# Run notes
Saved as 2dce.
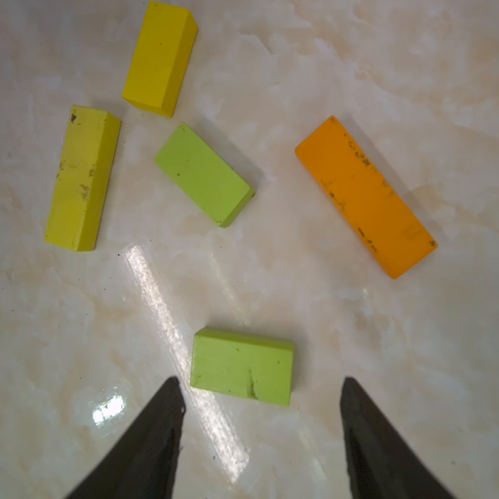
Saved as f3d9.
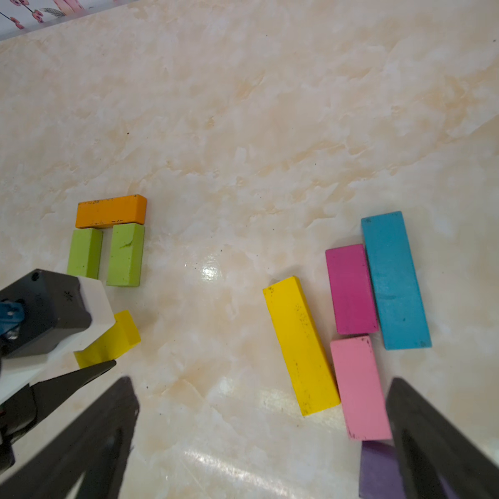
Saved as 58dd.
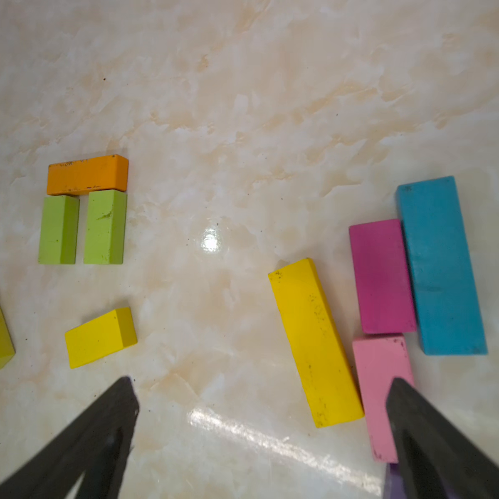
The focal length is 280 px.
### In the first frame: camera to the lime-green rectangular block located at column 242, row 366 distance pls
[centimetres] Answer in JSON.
{"estimate_cm": 16.1}

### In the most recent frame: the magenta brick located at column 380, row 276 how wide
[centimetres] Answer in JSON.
{"estimate_cm": 3.0}

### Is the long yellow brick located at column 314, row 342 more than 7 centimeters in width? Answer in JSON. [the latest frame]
{"estimate": false}

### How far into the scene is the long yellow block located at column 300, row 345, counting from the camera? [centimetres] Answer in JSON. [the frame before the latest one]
{"estimate_cm": 21.4}

